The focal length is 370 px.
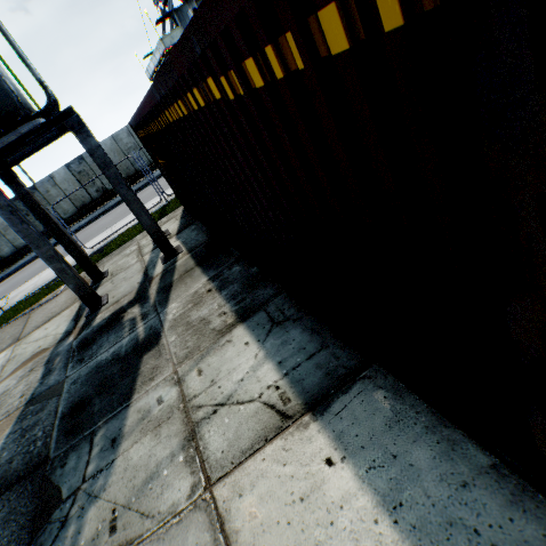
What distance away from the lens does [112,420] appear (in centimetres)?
454

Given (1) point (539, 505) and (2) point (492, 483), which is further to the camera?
(2) point (492, 483)

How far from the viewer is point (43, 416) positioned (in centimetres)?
548

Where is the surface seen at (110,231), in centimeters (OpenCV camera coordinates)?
(-725, -181, 1593)

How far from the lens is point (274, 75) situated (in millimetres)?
2068

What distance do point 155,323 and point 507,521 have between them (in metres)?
5.40

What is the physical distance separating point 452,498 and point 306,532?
99 cm

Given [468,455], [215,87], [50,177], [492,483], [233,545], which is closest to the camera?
[492,483]

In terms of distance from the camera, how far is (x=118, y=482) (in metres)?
3.62

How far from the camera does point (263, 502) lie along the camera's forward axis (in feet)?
9.09

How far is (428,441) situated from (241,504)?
1530mm

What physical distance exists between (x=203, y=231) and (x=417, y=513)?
7.85 metres

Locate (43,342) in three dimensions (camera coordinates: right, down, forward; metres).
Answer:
(-5.46, 1.66, 8.32)

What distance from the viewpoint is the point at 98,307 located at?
326 inches

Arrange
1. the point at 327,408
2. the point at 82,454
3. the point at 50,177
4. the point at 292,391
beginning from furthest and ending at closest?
the point at 50,177, the point at 82,454, the point at 292,391, the point at 327,408

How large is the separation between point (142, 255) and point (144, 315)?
3927mm

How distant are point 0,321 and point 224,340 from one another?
38.2 feet

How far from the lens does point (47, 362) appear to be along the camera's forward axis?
283 inches

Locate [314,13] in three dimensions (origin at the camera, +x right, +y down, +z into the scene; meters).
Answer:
(0.16, -1.04, 1.54)

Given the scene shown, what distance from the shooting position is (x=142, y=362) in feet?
17.7

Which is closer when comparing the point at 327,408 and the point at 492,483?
the point at 492,483

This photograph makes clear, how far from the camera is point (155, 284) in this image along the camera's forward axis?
7.78 m

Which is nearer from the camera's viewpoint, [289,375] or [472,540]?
[472,540]
